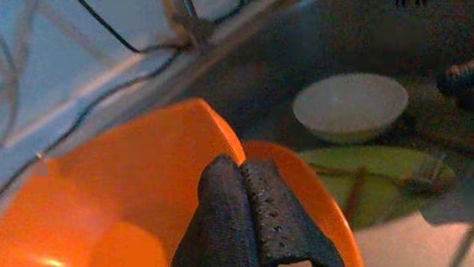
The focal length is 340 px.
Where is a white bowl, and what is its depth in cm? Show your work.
Pixel: (351, 109)
Endpoints: (292, 110), (407, 105)
Size in the image = √((407 - 292)² + (110 - 105)²) = 115 px
True size ≈ 16.1 cm
Distance = focal length · true size / size in the image = 340 · 16.1 / 115 = 47.6 cm
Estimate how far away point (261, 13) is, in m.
0.565
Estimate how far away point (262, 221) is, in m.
0.067
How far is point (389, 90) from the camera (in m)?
0.505
